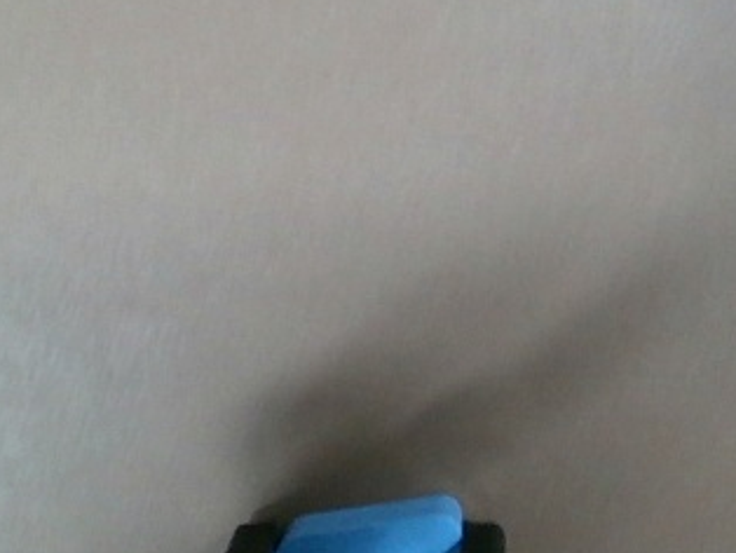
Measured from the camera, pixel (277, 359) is 157 mm away.
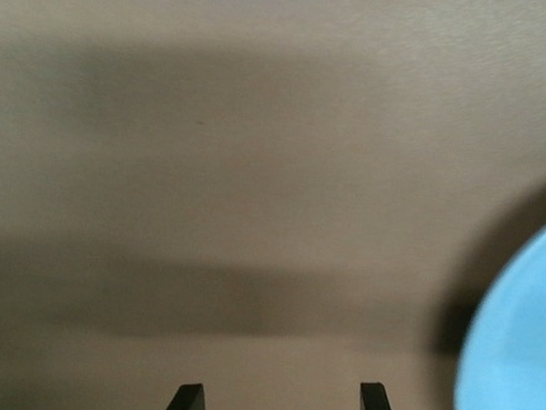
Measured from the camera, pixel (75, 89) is 202 mm away.
